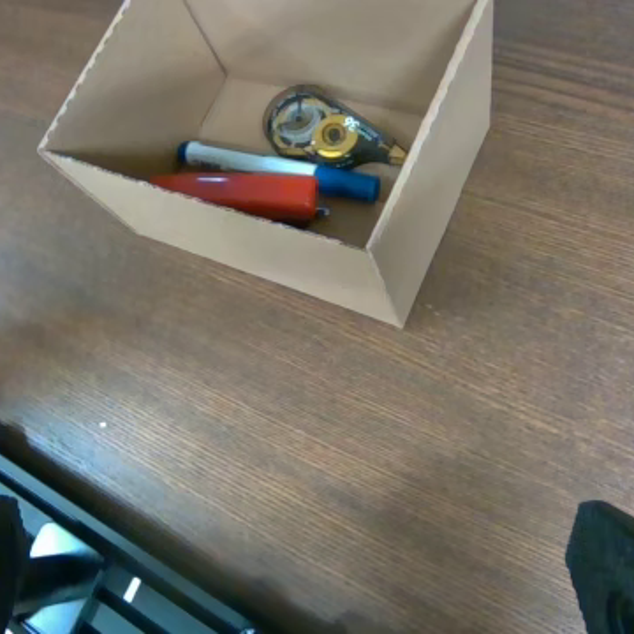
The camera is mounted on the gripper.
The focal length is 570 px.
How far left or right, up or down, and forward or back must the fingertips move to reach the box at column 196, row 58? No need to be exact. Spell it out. Left: three inches, up: three inches, forward: thirteen inches.
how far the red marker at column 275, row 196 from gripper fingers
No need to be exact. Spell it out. Ten inches.
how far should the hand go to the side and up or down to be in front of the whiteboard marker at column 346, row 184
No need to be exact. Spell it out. Right: one inch, up: zero inches.
